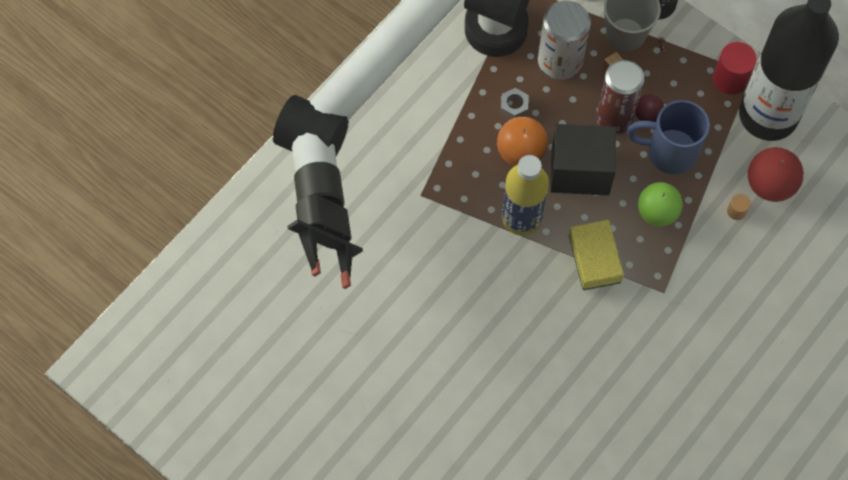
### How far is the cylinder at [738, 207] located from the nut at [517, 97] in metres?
I'd say 0.36 m.

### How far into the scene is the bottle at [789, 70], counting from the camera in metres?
That's 2.04 m.

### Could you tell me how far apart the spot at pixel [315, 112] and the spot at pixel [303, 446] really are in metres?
0.45 m

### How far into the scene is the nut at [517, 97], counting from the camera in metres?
2.24 m.

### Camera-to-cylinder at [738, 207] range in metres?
Depth: 2.15 m.

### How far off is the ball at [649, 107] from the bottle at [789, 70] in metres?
I'd say 0.23 m.

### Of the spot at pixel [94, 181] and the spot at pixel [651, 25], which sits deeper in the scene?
The spot at pixel [94, 181] is more distant.

